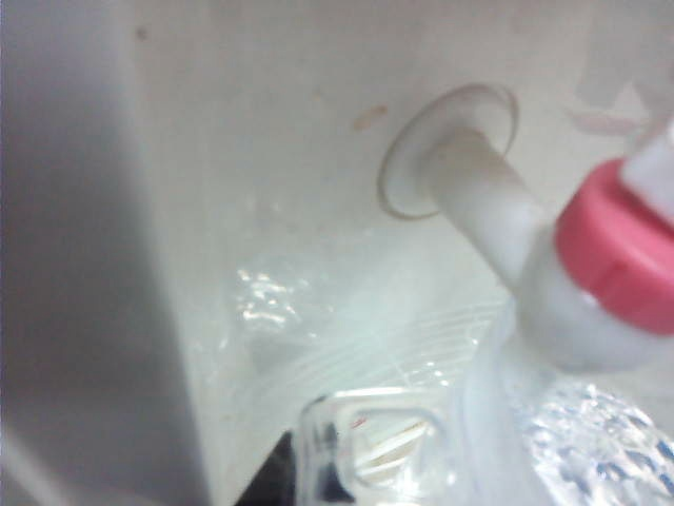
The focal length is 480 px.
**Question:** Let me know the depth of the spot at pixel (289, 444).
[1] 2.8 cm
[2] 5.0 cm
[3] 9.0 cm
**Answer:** [3] 9.0 cm

